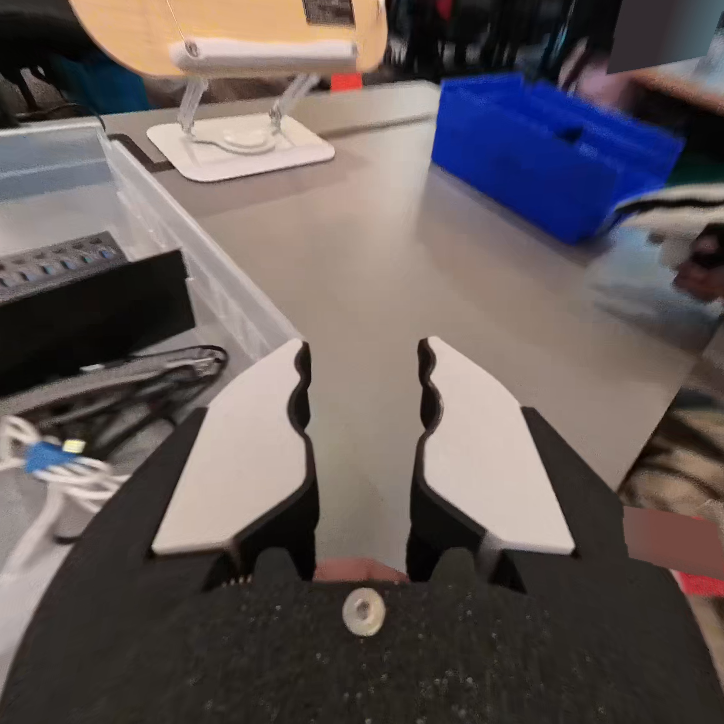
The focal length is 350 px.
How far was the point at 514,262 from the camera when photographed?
42.4 cm

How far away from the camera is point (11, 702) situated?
4.4 cm

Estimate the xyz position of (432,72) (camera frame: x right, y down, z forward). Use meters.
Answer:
(0.594, -2.371, 2.924)

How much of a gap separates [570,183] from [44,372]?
1.807 feet

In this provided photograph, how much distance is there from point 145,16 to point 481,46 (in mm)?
3547

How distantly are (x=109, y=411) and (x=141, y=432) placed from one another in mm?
26

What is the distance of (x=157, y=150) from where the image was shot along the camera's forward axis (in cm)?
47.9

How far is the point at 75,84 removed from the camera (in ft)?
5.59

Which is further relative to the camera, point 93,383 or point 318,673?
point 93,383

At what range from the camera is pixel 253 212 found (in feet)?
1.38

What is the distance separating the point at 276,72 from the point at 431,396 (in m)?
0.45

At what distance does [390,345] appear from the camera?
1.046ft

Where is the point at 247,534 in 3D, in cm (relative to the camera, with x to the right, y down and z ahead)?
(-2.0, 3.1, 6.3)

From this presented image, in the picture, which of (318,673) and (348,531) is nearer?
(318,673)

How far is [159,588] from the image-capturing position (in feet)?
0.18

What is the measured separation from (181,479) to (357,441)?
0.19m

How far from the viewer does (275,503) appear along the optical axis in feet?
0.22

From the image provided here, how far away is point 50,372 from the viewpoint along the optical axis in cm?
24.4

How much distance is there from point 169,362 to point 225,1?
364 millimetres

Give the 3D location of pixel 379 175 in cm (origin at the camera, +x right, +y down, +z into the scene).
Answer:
(2.9, -27.2, 52.0)

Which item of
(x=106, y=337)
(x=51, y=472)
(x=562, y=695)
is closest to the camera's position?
(x=562, y=695)

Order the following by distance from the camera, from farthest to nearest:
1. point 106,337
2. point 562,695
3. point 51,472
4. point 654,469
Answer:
point 654,469
point 106,337
point 51,472
point 562,695
